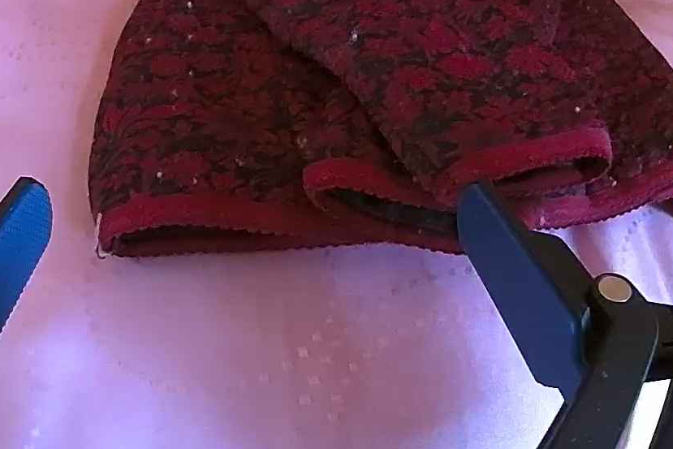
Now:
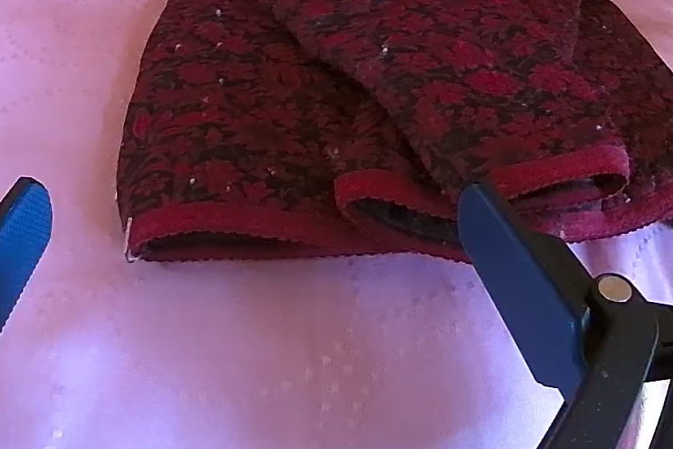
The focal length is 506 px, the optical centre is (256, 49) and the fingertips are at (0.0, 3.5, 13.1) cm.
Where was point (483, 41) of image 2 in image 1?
[457, 24]
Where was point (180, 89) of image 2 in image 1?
[150, 82]
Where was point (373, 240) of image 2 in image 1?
[347, 230]
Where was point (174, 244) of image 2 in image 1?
[146, 238]
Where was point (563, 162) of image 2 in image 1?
[541, 146]
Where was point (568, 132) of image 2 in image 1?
[547, 114]
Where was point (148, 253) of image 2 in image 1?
[121, 248]
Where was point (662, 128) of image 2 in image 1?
[649, 108]
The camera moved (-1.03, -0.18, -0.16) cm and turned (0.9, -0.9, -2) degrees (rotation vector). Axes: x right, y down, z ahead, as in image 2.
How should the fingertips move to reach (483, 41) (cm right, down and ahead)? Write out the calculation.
Match in image 1: (457, 24)
Lens distortion: too large to triangulate
Depth ≈ 23.1 cm
Right of the camera ≈ 11.2 cm
Down from the camera ≈ -0.4 cm
Offset = (right, down, depth) − fingertips = (11.2, -0.4, 23.1) − (0.0, 3.5, 13.1) = (11.2, -3.9, 10.0) cm
Between the fingers? no
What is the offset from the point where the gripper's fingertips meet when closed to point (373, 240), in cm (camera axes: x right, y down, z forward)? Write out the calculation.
Match in image 1: (347, 230)
Lens distortion: too large to triangulate
Depth ≈ 19.8 cm
Right of the camera ≈ 4.9 cm
Down from the camera ≈ 8.1 cm
Offset = (right, down, depth) − fingertips = (4.9, 8.1, 19.8) − (0.0, 3.5, 13.1) = (4.9, 4.6, 6.7) cm
Between the fingers? no
